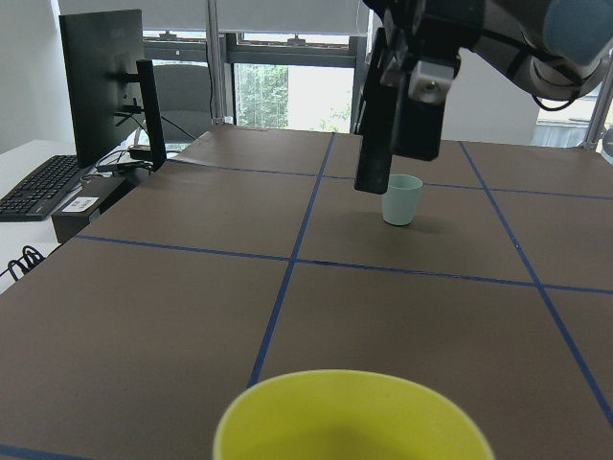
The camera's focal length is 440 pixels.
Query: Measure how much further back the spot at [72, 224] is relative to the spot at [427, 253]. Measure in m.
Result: around 0.163 meters
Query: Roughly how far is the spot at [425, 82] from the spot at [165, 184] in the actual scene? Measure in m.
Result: around 0.908 meters
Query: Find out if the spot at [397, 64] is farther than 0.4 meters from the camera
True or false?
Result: false
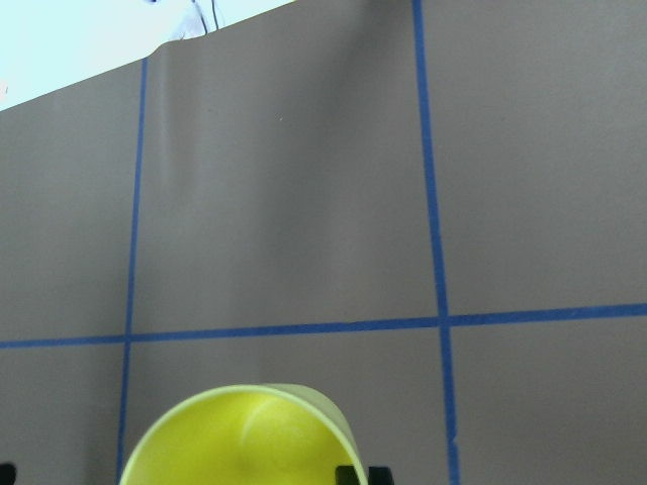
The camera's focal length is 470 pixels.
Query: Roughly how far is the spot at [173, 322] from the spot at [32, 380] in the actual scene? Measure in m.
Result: around 0.225 meters
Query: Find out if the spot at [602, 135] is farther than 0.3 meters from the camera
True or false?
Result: true
